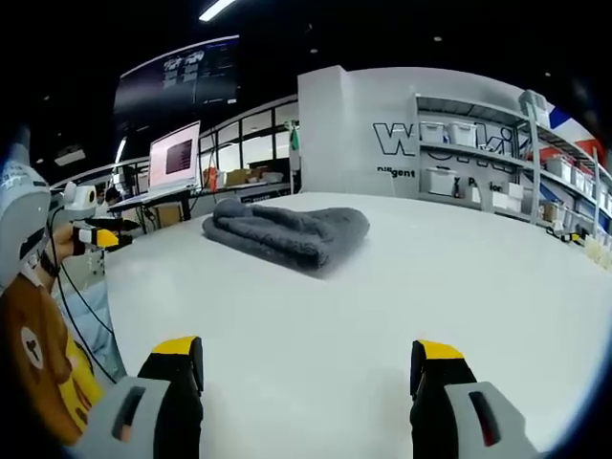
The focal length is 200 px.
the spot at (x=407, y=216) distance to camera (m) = 0.564
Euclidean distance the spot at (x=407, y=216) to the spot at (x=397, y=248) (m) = 0.294
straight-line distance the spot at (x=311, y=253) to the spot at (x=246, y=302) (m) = 0.106
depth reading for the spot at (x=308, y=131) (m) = 2.662
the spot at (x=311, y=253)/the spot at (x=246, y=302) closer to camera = spot at (x=246, y=302)
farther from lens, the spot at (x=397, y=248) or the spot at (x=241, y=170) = spot at (x=241, y=170)
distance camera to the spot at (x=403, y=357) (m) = 0.125
